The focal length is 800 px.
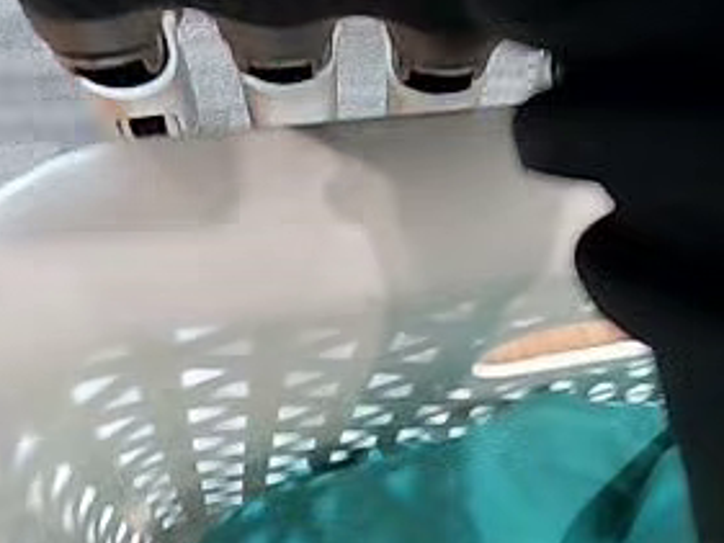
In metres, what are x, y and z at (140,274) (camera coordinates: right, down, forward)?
(-0.021, 0.000, 0.077)

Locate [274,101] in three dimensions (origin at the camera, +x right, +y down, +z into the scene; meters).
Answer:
(-0.015, -0.028, 0.143)

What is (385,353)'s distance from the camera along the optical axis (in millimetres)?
115

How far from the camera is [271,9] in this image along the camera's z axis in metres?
0.082

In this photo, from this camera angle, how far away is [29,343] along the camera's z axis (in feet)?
0.240

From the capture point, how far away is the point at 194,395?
10.8 cm

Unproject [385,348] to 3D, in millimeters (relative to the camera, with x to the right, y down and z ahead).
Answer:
(3, 11, 112)

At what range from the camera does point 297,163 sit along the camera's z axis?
0.095m

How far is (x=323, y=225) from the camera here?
0.092 m

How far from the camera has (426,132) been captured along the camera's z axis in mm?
99

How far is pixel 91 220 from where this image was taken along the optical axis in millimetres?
76

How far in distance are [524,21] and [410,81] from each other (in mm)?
68

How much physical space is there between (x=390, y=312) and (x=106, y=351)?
0.036 m

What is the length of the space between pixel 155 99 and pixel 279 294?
6.8 cm

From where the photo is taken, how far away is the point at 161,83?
0.138 m

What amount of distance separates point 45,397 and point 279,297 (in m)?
0.027

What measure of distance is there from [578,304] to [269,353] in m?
0.047
